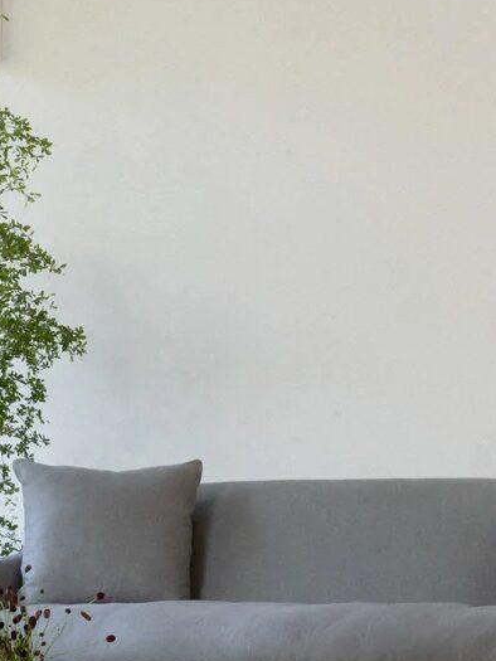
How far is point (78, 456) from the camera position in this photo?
20.7ft

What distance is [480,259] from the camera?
576 cm

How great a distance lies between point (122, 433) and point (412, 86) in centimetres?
149

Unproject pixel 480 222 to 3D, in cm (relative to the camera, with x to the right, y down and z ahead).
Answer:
(71, -33, 576)

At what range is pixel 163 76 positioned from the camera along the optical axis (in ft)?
20.7

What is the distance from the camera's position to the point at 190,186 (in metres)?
6.24

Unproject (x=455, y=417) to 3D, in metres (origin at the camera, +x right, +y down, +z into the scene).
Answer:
(0.63, 0.27, 5.75)

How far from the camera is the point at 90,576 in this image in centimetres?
523

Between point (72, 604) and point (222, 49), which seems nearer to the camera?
point (72, 604)

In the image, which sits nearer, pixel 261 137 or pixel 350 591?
pixel 350 591

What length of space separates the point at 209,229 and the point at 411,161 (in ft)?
2.39

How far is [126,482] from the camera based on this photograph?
5393mm

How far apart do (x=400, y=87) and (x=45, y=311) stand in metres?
1.32

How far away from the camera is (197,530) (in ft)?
18.1

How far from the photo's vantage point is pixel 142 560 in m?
5.25

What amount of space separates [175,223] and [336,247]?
1.94ft

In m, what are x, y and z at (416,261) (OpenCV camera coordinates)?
(0.52, -0.21, 5.85)

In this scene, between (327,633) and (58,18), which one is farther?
(58,18)

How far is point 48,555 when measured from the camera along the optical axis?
528 centimetres

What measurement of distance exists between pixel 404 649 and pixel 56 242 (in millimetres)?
2469

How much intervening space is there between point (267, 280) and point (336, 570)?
1.21 m
